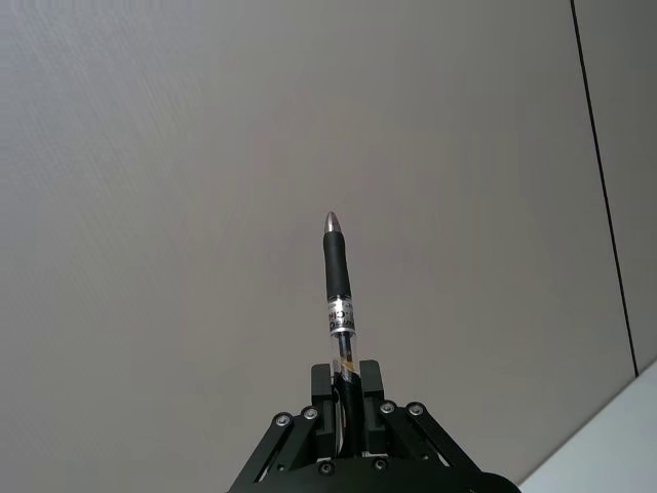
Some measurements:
### From the camera's point of view, is the surface at (279, 301) or the surface at (340, 387) farther away?
surface at (279, 301)

### Say the depth of the surface at (304, 304). Measure in cm. Leave out the unit.
31.1

### In three-dimensional space, how far apart are the surface at (279, 301) and the surface at (33, 144) (cm)? Leave out the unit.
18.0

